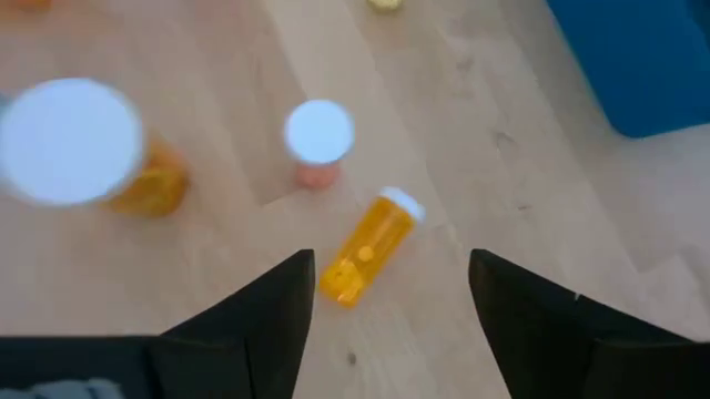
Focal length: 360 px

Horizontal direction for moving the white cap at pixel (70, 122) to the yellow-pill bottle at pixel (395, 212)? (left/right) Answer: right
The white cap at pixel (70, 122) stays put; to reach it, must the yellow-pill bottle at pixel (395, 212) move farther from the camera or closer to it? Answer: closer
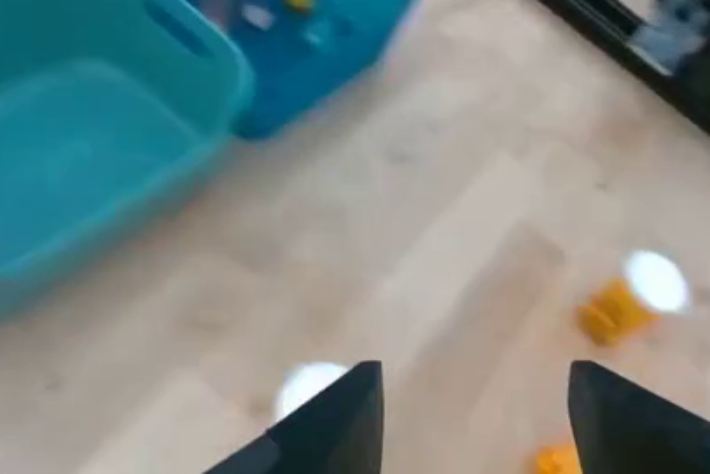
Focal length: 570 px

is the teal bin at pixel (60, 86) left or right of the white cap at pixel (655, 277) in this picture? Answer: left
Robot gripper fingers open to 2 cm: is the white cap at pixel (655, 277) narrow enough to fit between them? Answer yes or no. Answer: no
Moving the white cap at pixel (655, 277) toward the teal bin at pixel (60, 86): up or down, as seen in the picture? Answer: up
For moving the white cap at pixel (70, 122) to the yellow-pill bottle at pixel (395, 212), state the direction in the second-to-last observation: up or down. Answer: down
